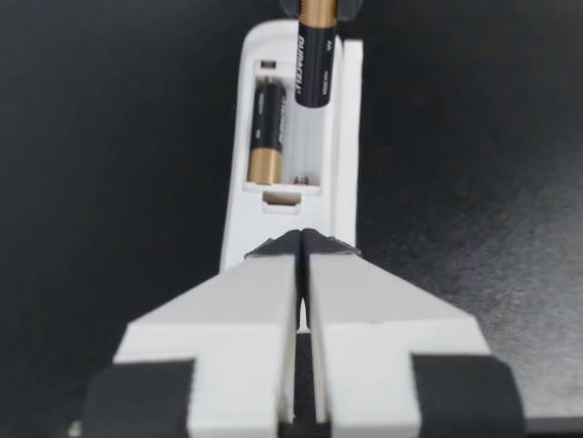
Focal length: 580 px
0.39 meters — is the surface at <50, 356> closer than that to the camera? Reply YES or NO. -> YES.
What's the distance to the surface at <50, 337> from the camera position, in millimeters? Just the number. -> 241
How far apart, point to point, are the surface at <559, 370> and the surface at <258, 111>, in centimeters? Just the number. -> 16.5
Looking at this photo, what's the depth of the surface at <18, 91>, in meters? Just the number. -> 0.274
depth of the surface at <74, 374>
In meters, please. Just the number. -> 0.237
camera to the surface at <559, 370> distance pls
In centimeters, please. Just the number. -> 23.9
